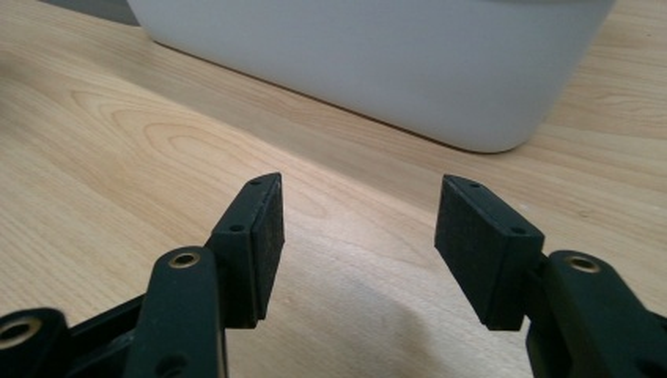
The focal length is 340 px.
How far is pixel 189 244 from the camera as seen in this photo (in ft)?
0.47

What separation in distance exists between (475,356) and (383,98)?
11.9 cm

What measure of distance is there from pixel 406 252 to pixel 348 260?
0.077 ft

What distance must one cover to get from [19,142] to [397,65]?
21.2 centimetres

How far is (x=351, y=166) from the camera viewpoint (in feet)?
0.55

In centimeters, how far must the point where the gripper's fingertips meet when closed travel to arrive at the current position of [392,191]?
4.9

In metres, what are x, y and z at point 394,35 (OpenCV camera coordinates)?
(0.026, -0.065, 0.144)

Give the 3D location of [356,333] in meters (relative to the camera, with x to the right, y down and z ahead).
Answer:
(0.008, 0.049, 0.117)

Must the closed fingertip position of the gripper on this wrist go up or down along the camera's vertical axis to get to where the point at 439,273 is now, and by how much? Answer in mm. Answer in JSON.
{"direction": "down", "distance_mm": 23}

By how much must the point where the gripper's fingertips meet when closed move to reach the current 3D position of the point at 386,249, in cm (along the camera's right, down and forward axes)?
(1.3, 1.6, 2.5)

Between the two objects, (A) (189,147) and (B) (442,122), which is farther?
(A) (189,147)

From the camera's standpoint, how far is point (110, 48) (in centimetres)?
26.2

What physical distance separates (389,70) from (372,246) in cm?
8.1

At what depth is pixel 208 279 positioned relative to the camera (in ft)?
0.20

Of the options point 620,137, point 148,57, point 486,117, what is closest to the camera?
point 486,117

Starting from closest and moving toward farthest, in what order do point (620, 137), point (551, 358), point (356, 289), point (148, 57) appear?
point (551, 358) → point (356, 289) → point (620, 137) → point (148, 57)

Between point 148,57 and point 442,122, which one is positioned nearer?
point 442,122

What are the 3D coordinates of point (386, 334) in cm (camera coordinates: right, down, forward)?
(1.9, 4.9, 11.6)

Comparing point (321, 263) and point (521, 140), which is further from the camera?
point (521, 140)

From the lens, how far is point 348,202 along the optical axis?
6.06 inches

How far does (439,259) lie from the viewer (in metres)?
0.13

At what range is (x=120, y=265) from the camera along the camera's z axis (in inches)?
5.45

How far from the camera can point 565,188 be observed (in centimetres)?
15.3

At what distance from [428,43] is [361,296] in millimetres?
104

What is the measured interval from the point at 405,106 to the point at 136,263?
0.14 meters

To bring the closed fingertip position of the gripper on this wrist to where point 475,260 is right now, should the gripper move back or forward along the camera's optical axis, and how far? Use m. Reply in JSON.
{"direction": "back", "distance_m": 0.033}

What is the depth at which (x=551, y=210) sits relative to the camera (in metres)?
0.15
